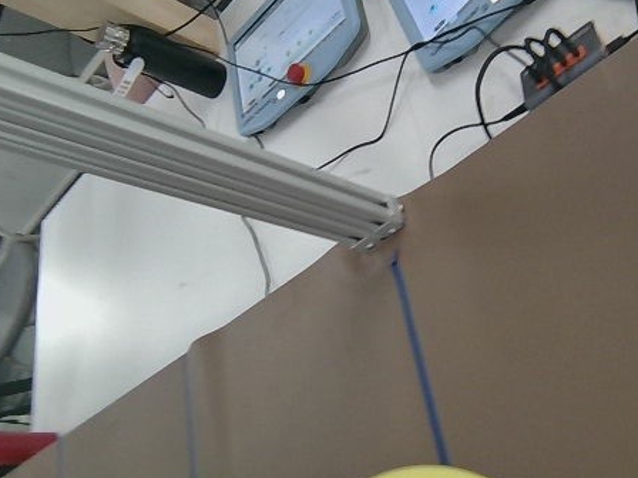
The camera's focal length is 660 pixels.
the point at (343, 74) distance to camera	38 in.
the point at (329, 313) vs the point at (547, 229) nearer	The point at (547, 229).
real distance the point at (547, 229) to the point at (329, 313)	11 in.
